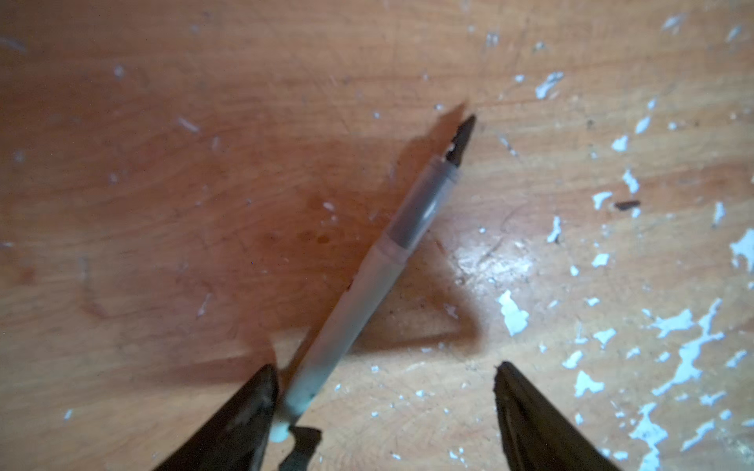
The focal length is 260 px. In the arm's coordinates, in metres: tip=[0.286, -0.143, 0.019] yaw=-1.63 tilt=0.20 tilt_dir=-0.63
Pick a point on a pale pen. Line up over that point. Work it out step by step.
Pale pen: at (367, 281)
Where the gripper would land: (378, 361)
Offset right in the image ≈ -0.004 m
Offset up in the image ≈ 0.035 m
Image right, in the arm's axes = (cos(yaw), sin(yaw)) = (cos(-1.63), sin(-1.63)) = (-0.059, -0.998)
Image up, in the arm's axes = (-sin(yaw), cos(yaw)) = (0.998, -0.059)
Move = offset right · image right + offset up · image up = -0.004 · (-0.059, -0.998) + 0.035 · (0.998, -0.059) = (0.035, 0.002) m
New position = tip + move = (0.286, -0.143) + (0.035, 0.002) = (0.321, -0.141) m
Length of the move = √(0.035² + 0.002²) = 0.035 m
Lined up before the move (within 0.02 m)? 0.035 ≥ 0.02, so no
